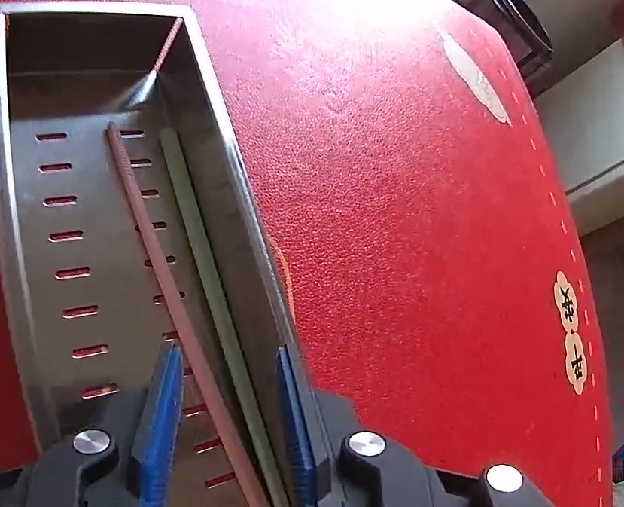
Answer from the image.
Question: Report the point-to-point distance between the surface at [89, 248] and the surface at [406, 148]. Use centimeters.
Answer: 22.3 cm

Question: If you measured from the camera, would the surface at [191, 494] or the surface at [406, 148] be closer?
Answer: the surface at [191, 494]

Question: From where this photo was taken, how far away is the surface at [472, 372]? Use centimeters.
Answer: 27.8 cm

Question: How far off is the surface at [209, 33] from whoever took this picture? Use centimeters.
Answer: 24.8 cm

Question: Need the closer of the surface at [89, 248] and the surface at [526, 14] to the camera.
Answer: the surface at [89, 248]

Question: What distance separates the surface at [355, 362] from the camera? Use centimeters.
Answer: 22.8 cm

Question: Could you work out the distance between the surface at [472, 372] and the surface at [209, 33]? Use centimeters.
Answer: 26.3 cm

